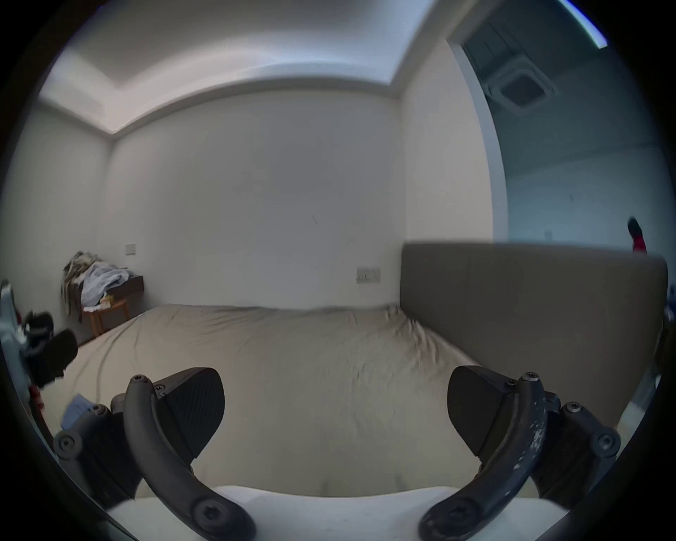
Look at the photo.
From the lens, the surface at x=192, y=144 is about 1165 mm away.
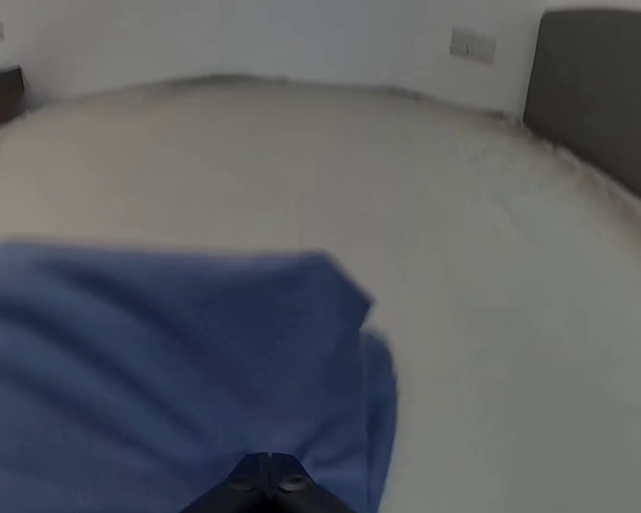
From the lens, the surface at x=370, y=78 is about 1169 mm away.
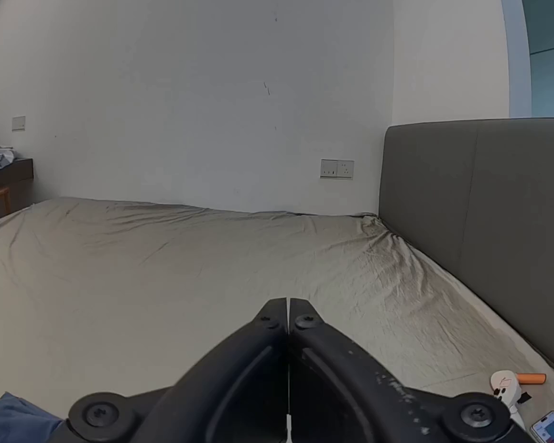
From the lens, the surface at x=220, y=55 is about 1192 mm away.
